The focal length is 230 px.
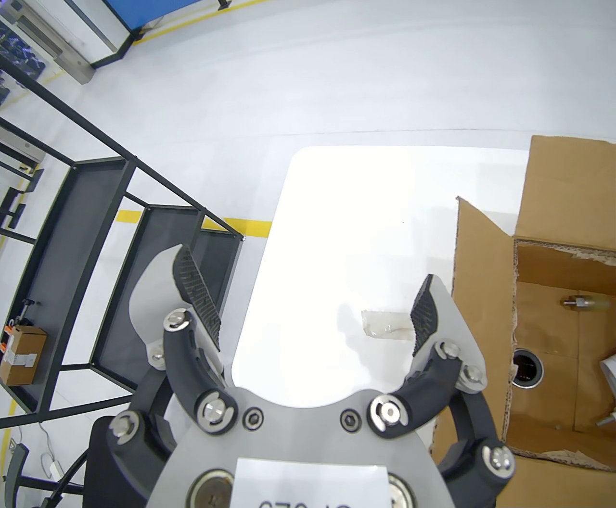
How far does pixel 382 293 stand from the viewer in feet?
1.426

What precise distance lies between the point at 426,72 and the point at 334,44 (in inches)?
28.48

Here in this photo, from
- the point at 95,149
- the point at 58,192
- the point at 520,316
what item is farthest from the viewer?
the point at 95,149

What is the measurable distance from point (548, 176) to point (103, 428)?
4.306 ft

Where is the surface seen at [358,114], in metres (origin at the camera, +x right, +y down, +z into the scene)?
(0.352, -0.855, 1.340)

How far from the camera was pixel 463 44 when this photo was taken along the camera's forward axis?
127.9 centimetres

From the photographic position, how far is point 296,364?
1.434 feet

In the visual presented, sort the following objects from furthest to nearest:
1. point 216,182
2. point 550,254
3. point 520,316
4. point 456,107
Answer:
point 216,182
point 456,107
point 520,316
point 550,254

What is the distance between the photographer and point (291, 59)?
166.4 cm

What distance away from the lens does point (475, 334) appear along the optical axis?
19.9 centimetres

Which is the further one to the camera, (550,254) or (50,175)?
(50,175)

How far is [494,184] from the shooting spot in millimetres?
435

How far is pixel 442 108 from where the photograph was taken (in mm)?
1197

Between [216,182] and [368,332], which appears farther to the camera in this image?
[216,182]

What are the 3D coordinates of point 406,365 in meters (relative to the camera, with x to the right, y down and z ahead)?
(0.182, 0.182, 0.386)

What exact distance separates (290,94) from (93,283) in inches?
76.19

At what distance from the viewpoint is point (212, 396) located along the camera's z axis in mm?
64

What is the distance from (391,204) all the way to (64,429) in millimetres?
2227

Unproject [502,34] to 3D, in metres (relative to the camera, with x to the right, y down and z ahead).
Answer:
(1.237, -1.364, 1.219)

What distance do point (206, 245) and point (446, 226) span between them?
3.893 ft

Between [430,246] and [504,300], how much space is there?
0.217 m

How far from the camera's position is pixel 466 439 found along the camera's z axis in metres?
0.070

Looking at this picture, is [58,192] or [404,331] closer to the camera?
[404,331]
